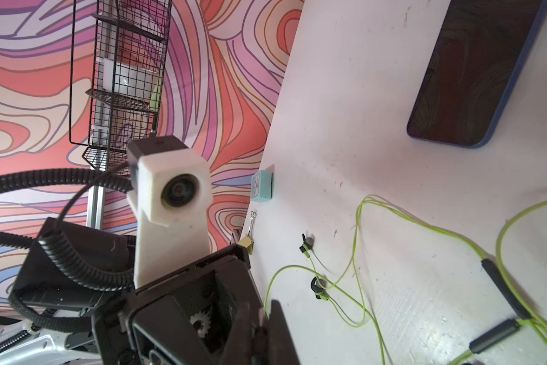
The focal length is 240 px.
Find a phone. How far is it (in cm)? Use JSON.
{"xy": [500, 2], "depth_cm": 19.3}
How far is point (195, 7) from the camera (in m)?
0.532
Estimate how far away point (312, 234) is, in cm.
38.1
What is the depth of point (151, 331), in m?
0.116
